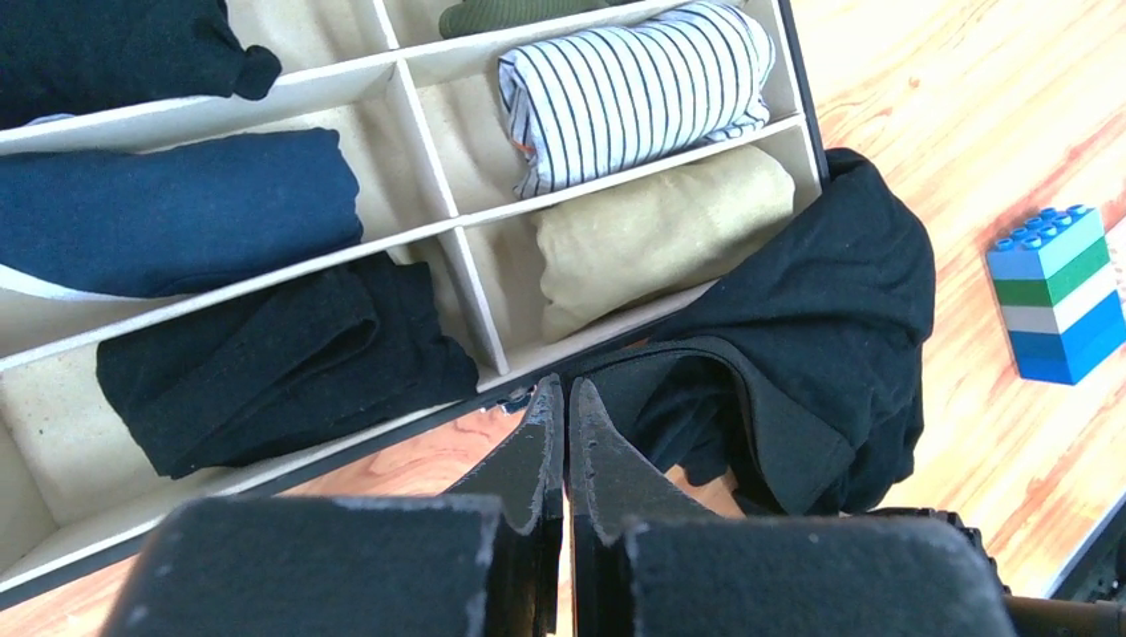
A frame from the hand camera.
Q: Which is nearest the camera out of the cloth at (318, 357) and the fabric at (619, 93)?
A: The cloth
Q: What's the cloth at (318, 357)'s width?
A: 53 millimeters
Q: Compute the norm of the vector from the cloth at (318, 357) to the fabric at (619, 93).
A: 138 millimeters
